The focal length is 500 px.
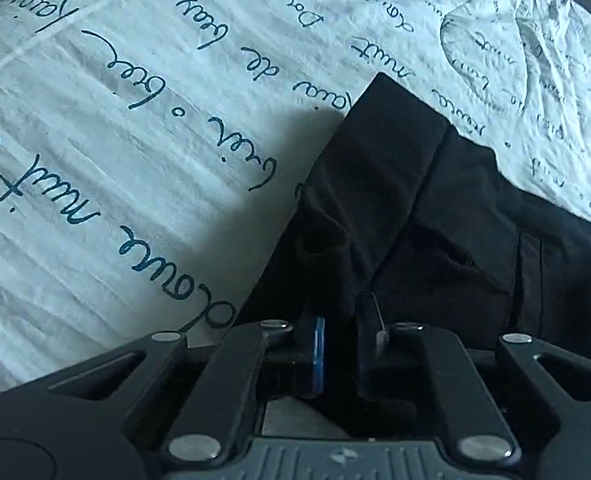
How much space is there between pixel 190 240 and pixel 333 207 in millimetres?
57

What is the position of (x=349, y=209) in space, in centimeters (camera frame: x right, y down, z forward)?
(2.1, -1.2, 19.6)

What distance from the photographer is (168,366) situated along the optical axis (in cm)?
8.9

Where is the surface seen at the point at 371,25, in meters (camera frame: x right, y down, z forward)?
(0.051, -0.146, 0.313)

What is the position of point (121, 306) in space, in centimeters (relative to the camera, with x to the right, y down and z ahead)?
(-5.6, 2.2, 15.2)

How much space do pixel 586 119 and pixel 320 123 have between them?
29.5 centimetres

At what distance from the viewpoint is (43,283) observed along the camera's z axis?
0.144 m

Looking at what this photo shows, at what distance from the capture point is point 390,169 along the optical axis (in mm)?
210

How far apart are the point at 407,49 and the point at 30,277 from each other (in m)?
0.277

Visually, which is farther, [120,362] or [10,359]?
[10,359]

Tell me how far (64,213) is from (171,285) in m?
0.045

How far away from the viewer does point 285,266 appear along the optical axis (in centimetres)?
17.4

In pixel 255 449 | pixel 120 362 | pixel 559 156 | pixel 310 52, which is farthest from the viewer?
pixel 559 156

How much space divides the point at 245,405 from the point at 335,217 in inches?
4.79

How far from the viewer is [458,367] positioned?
85 mm

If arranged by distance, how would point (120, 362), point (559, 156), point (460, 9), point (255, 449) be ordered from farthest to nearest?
point (460, 9)
point (559, 156)
point (120, 362)
point (255, 449)

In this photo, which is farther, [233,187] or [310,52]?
[310,52]

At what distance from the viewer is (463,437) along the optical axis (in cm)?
6.4

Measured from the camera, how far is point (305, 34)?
0.276m

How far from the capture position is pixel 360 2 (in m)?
0.324

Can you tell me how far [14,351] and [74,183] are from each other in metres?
0.065

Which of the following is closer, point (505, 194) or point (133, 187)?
point (133, 187)

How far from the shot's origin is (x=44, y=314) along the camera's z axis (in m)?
0.139
